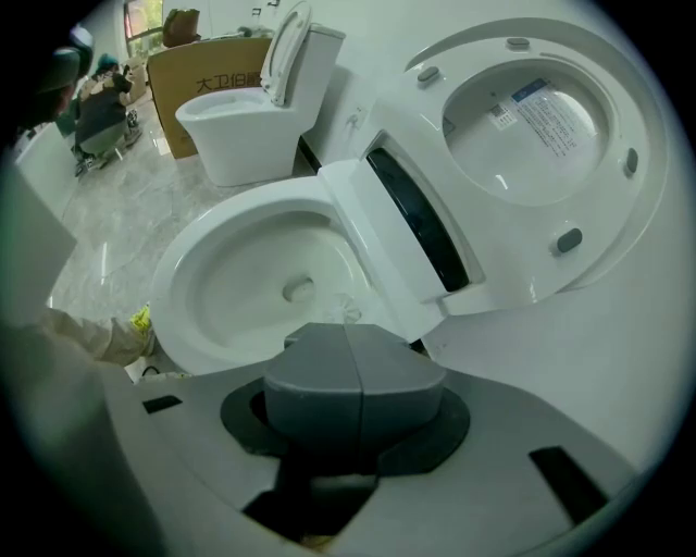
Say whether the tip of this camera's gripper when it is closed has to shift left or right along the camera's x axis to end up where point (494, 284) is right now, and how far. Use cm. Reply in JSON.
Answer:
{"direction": "right", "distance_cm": 20.8}

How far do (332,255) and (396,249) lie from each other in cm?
21.4

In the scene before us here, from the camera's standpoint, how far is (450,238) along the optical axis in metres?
0.23

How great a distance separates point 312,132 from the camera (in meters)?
0.75

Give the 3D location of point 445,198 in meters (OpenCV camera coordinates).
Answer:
(0.139, -0.110, 0.201)

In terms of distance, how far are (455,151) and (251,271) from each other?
0.51 metres

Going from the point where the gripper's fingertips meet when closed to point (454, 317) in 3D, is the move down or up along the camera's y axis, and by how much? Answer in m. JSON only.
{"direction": "down", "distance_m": 0.091}

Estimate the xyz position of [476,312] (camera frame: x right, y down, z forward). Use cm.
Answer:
(20.2, 5.8, 21.6)

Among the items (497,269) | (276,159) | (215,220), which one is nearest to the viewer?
(497,269)

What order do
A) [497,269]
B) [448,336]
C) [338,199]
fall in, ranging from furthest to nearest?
[448,336] → [338,199] → [497,269]

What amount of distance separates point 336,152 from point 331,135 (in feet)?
0.32

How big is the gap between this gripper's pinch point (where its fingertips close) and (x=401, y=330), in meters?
0.22

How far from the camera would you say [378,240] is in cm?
30.0

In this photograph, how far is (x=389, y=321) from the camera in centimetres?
30.3

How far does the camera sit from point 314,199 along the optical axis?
334 millimetres

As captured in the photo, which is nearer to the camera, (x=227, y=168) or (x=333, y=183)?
(x=333, y=183)

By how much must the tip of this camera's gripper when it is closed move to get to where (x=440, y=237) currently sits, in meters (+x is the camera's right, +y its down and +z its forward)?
(0.156, -0.114, 0.133)

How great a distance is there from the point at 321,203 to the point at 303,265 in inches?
7.90

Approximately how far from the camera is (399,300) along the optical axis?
290 mm

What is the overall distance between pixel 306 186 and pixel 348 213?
12.2 centimetres

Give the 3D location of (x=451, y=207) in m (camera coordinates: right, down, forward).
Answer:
(0.146, -0.096, 0.198)

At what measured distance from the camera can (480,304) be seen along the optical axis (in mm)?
210

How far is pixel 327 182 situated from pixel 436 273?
286 millimetres

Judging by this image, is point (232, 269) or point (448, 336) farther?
point (448, 336)

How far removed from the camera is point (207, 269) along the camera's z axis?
0.27m

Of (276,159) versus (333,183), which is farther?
(276,159)

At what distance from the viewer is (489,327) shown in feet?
1.31
